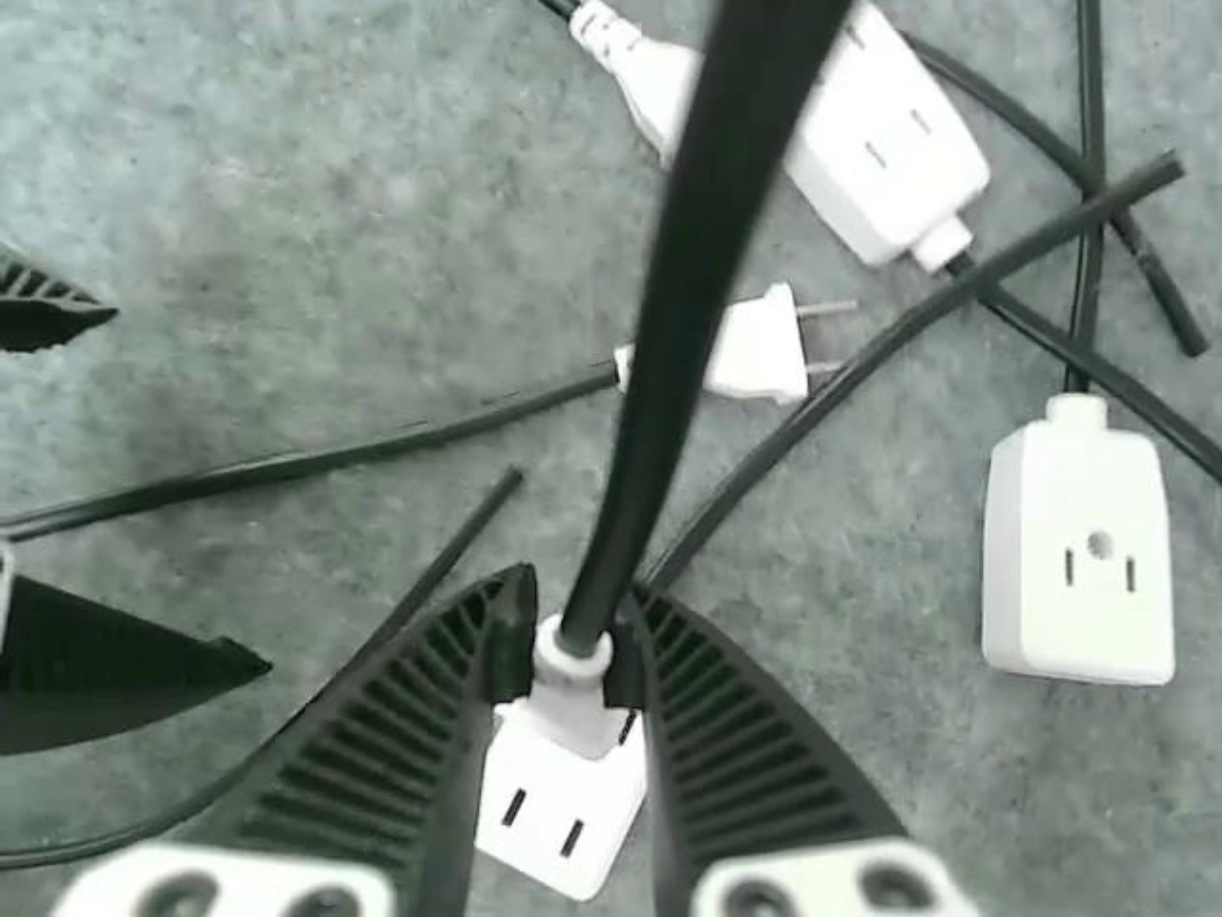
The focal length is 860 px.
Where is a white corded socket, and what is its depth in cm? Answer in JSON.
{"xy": [1075, 597], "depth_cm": 16.4}
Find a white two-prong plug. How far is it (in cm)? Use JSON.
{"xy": [757, 362], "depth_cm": 17.8}
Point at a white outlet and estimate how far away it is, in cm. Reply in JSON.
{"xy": [558, 810], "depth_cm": 17.6}
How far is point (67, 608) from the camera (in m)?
0.133
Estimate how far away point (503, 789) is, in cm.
17.6
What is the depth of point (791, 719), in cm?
9.7
